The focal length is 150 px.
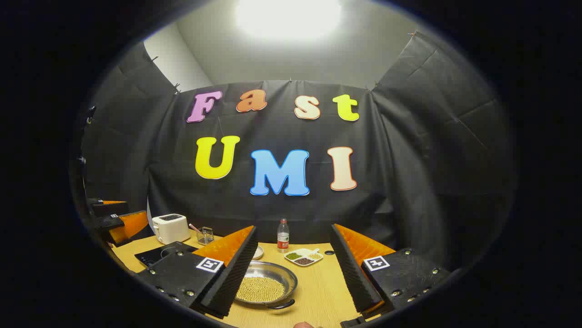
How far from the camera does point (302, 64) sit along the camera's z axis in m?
1.780

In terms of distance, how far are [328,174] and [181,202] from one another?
1006 millimetres

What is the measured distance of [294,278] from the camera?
0.395 m

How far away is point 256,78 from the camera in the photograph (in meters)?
2.066

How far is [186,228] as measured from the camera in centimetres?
60.0

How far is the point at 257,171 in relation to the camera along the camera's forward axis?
861 mm

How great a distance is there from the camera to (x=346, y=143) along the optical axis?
0.886 meters

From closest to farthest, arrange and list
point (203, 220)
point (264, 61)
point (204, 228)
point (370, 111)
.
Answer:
point (204, 228) → point (203, 220) → point (370, 111) → point (264, 61)

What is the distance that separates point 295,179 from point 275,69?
87.20 inches

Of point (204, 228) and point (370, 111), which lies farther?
point (370, 111)

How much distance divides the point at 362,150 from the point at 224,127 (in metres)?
0.957

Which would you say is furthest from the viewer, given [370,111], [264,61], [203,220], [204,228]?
[264,61]

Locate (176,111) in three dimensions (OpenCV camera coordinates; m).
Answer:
(-0.926, -0.509, 0.811)

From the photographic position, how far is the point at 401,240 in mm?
580

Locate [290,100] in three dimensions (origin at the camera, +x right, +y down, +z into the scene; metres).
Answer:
(-0.008, -0.560, 0.968)

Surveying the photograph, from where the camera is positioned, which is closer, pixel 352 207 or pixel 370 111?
pixel 352 207

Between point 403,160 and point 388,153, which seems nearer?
point 403,160

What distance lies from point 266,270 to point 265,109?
1069mm

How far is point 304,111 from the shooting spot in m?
0.944

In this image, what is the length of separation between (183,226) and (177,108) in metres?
1.005

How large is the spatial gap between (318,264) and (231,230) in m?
0.578

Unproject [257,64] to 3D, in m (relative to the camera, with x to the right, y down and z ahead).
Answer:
(-0.567, -1.903, 1.767)

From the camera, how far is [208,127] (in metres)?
0.906
